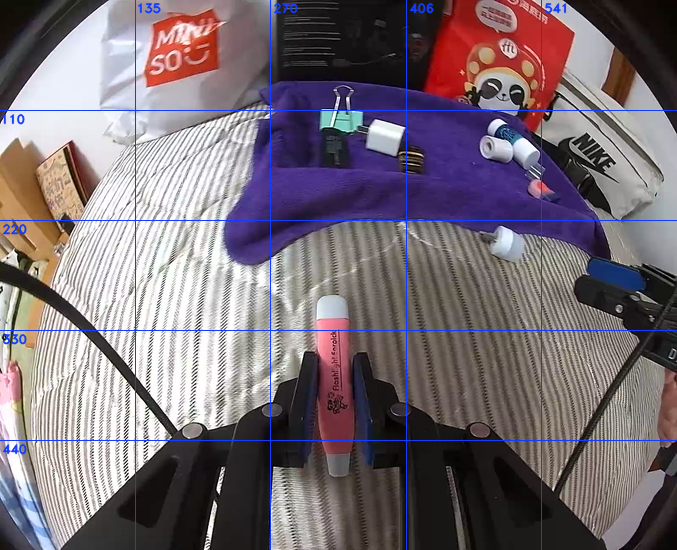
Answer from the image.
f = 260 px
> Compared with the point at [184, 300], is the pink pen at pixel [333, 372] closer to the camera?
Yes
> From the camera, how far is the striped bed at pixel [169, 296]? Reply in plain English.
138 mm.
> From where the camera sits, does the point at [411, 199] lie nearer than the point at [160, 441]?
No
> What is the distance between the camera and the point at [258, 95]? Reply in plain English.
I'd estimate 264 mm.
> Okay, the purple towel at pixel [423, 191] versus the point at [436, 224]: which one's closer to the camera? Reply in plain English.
The purple towel at pixel [423, 191] is closest.
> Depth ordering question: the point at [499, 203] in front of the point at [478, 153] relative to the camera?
Yes
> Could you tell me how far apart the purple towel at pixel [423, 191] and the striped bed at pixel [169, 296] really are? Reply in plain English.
approx 173 mm
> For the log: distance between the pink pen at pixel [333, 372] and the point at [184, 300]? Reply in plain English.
Best guess: 99 mm.
